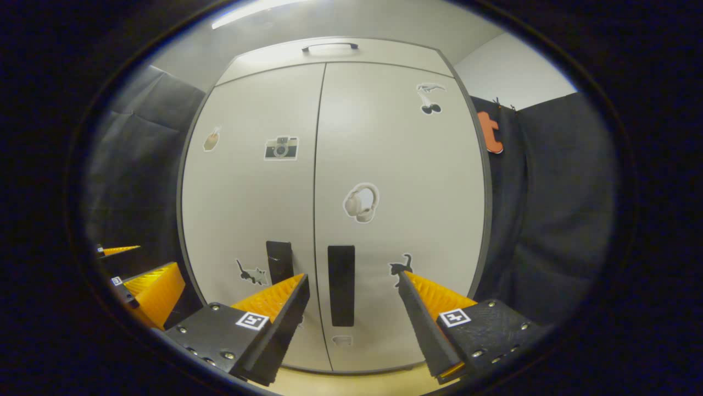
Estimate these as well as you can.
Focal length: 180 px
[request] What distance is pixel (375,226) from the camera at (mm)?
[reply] 211
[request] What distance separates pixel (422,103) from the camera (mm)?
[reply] 221
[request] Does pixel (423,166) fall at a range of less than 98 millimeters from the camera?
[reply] No
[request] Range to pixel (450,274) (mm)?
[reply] 214
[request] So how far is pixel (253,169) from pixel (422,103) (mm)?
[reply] 275
